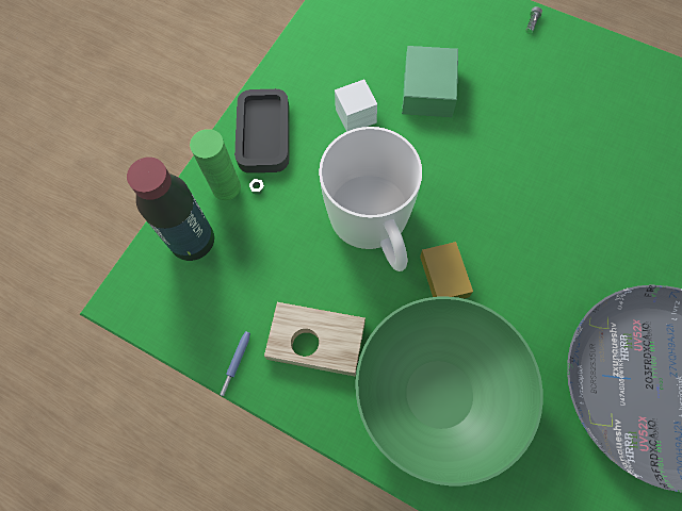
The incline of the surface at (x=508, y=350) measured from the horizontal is 58°.
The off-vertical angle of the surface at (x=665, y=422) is 90°.
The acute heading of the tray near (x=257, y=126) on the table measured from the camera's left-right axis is 89°.
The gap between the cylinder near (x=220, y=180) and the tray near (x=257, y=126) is 0.01 metres.
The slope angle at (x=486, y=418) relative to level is 34°.
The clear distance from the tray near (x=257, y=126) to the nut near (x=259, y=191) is 0.01 metres.
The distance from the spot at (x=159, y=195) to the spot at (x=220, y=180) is 0.10 metres.
